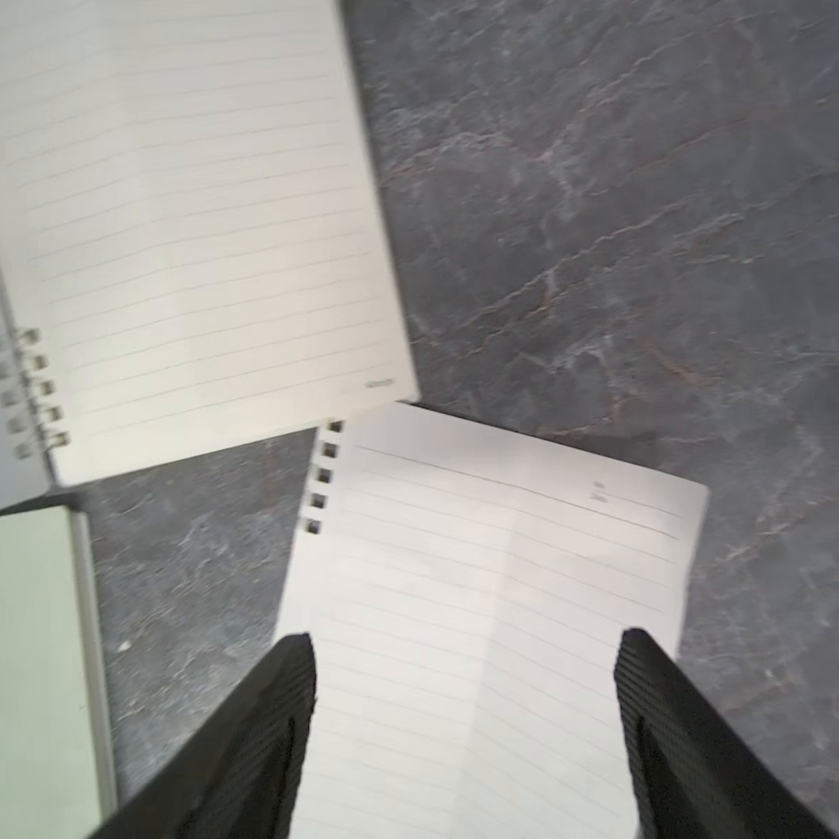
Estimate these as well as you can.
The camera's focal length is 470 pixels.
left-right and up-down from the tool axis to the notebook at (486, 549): right by 0.007 m, then down by 0.040 m
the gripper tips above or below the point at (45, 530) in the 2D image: below
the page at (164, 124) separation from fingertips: 0.229 m
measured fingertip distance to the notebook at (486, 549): 0.089 m
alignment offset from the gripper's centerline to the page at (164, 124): left by 0.128 m, then up by 0.099 m
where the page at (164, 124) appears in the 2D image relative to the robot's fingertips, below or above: above
